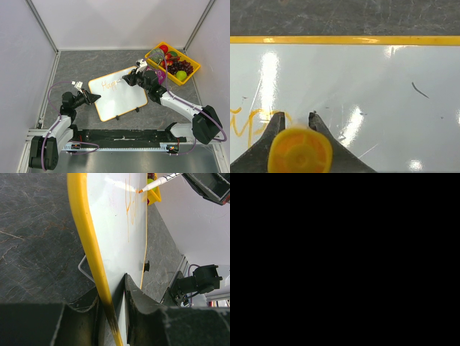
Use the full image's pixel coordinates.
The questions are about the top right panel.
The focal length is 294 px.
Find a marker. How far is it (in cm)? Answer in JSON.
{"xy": [300, 162], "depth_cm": 7.5}
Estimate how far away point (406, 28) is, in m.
0.387
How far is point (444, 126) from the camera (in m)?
0.175
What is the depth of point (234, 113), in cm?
24.4
